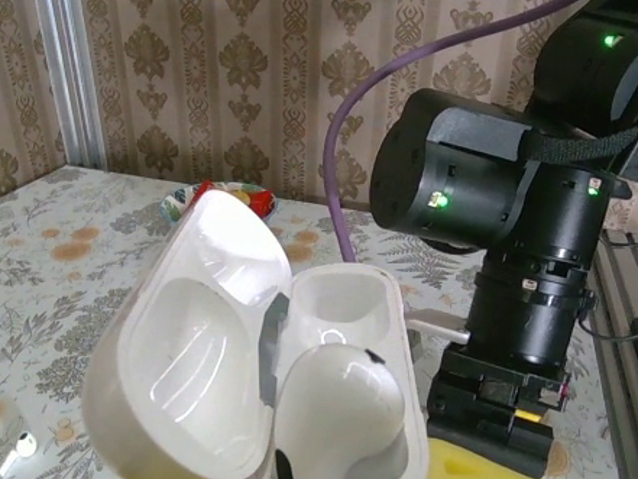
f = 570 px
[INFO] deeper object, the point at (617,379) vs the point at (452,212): The point at (617,379)
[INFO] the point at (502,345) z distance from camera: 29 cm
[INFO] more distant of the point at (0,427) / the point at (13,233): The point at (13,233)
